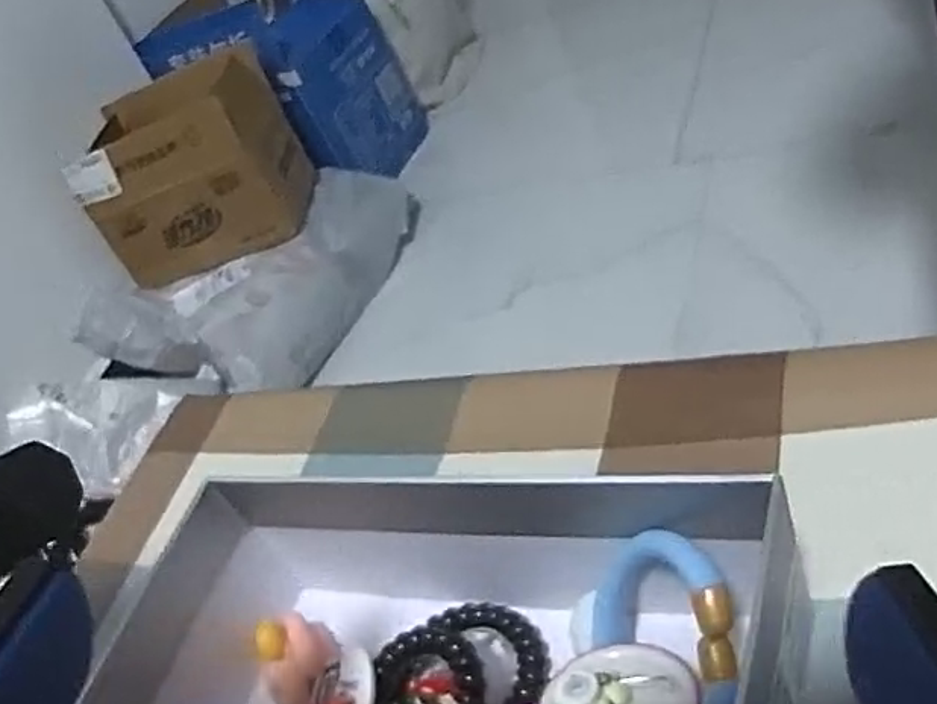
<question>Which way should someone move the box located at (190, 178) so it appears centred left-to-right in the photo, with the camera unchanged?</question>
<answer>right</answer>
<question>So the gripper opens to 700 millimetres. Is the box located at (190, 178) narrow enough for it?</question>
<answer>Yes</answer>
